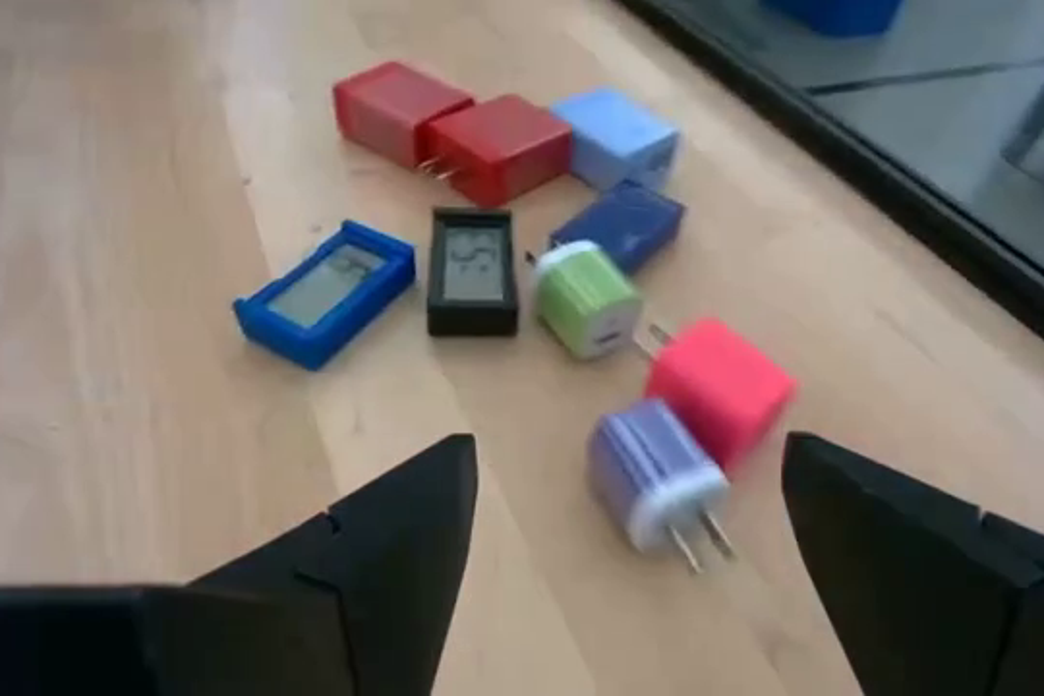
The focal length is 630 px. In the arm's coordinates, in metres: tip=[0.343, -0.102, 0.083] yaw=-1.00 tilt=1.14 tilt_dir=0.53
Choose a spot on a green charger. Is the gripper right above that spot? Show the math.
Green charger: pixel (588, 300)
Spot straight below the gripper: (579, 643)
Error right in the image ≈ 0.001 m
Error up in the image ≈ 0.107 m
Image right, in the arm's axes = (cos(yaw), sin(yaw)) = (cos(-1.00), sin(-1.00)) = (0.540, -0.841)
Image up, in the arm's axes = (-sin(yaw), cos(yaw)) = (0.841, 0.540)
Move = error right × image right + error up × image up = 0.001 × (0.540, -0.841) + 0.107 × (0.841, 0.540) = (0.091, 0.057) m
Target = tip + move = (0.343, -0.102) + (0.091, 0.057) = (0.434, -0.045) m
Length of the move = √(0.091² + 0.057²) = 0.107 m
Lined up (within 0.02 m)? 0.107 ≥ 0.02, so no
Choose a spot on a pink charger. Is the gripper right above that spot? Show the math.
Pink charger: pixel (725, 389)
Spot straight below the gripper: (579, 643)
Error right in the image ≈ 0.044 m
Error up in the image ≈ 0.066 m
Image right, in the arm's axes = (cos(yaw), sin(yaw)) = (cos(-1.00), sin(-1.00)) = (0.540, -0.841)
Image up, in the arm's axes = (-sin(yaw), cos(yaw)) = (0.841, 0.540)
Move = error right × image right + error up × image up = 0.044 × (0.540, -0.841) + 0.066 × (0.841, 0.540) = (0.079, -0.001) m
Target = tip + move = (0.343, -0.102) + (0.079, -0.001) = (0.422, -0.103) m
Length of the move = √(0.079² + (-0.001)²) = 0.079 m
Lined up (within 0.02 m)? 0.079 ≥ 0.02, so no
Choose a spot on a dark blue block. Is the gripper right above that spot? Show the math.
Dark blue block: pixel (631, 221)
Spot straight below the gripper: (579, 643)
Error right in the image ≈ 0.021 m
Error up in the image ≈ 0.170 m
Image right, in the arm's axes = (cos(yaw), sin(yaw)) = (cos(-1.00), sin(-1.00)) = (0.540, -0.841)
Image up, in the arm's axes = (-sin(yaw), cos(yaw)) = (0.841, 0.540)
Move = error right × image right + error up × image up = 0.021 × (0.540, -0.841) + 0.170 × (0.841, 0.540) = (0.154, 0.074) m
Target = tip + move = (0.343, -0.102) + (0.154, 0.074) = (0.497, -0.028) m
Length of the move = √(0.154² + 0.074²) = 0.171 m
Lined up (within 0.02 m)? 0.171 ≥ 0.02, so no
